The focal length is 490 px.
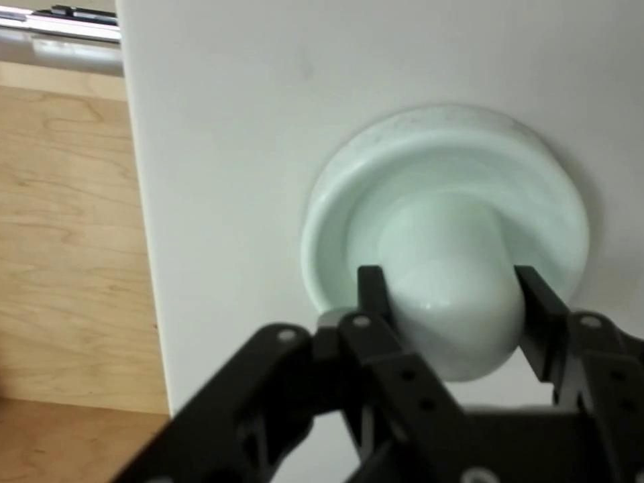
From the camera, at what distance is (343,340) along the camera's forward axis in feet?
0.390

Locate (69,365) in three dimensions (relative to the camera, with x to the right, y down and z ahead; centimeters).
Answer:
(-24.2, 12.0, 49.2)

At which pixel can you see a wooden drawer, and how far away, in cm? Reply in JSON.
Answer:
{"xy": [42, 235], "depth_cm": 41.0}

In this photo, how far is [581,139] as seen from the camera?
0.158 metres

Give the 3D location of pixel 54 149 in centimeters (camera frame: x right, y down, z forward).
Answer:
(-19.0, -6.5, 36.6)

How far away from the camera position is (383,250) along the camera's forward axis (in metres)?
0.163

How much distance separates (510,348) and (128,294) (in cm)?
37.0

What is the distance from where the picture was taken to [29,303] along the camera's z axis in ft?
1.483

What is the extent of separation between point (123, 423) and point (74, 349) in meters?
0.096

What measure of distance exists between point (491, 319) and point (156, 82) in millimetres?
125

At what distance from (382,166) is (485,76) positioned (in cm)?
4.2

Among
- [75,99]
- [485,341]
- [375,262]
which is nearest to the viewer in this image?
[485,341]

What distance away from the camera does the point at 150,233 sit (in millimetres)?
192

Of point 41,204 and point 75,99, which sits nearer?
point 75,99

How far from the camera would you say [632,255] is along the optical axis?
7.12 inches

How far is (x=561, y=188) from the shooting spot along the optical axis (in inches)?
5.89

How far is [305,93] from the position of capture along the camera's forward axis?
157 millimetres

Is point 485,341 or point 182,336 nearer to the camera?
point 485,341
